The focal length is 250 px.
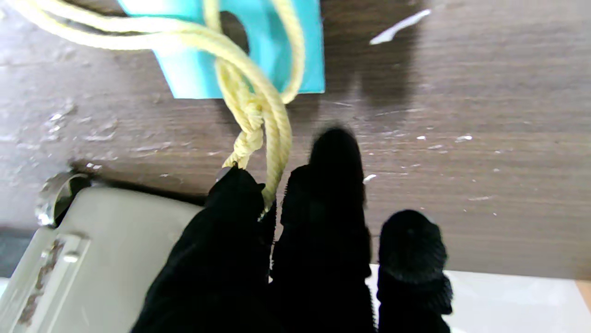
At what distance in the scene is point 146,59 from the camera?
0.114 m

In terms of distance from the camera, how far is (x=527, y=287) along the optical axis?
1.193ft

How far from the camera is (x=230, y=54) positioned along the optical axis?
0.095 m

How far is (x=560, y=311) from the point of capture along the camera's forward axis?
13.44 inches

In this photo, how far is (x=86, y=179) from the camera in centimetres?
24.3

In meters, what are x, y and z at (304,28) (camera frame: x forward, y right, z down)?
(0.094, 0.007, -0.056)

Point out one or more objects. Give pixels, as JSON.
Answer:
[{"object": "cord", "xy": [259, 110]}, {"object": "tag", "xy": [184, 79]}]

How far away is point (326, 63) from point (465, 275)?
43.6 cm

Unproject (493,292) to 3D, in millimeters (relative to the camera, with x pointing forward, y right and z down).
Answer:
(372, 310, 168)

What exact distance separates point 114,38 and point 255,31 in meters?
0.059

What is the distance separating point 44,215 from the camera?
200 millimetres

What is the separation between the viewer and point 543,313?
1.135 feet

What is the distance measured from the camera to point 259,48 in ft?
0.336

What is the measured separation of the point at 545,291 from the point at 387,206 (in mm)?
343

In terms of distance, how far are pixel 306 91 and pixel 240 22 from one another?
41 millimetres
